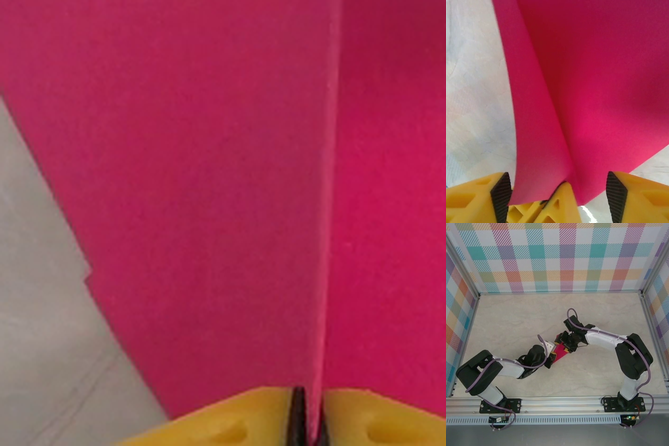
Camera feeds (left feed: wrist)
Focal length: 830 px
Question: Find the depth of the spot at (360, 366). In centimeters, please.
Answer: Approximately 12.7 cm.

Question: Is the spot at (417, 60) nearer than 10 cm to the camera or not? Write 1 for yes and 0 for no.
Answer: 0

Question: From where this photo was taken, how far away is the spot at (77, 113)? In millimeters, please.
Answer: It's about 134 mm away.

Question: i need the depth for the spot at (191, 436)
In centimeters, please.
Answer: The depth is 8.1 cm.

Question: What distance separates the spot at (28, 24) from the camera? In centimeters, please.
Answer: It's roughly 13.8 cm from the lens.

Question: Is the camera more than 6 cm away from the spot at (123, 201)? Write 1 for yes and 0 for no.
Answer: 1

